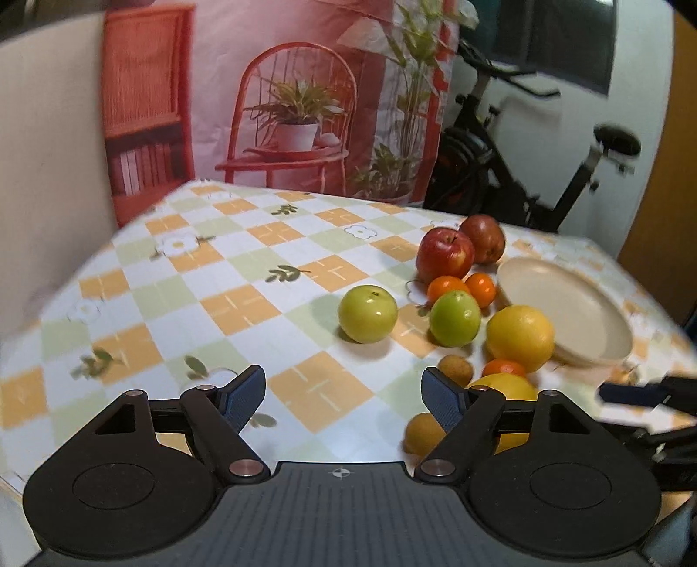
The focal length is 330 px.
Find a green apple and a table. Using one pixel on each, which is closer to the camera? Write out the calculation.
Green apple: at (367, 313), depth ~ 24.5 cm
Table: at (244, 305), depth ~ 28.8 cm
Compare the depths: 24.5 < 28.8
Answer: green apple
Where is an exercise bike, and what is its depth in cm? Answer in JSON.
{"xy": [573, 195], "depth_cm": 97.4}
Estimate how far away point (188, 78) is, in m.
0.563
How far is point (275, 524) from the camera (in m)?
0.045
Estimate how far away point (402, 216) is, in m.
0.509
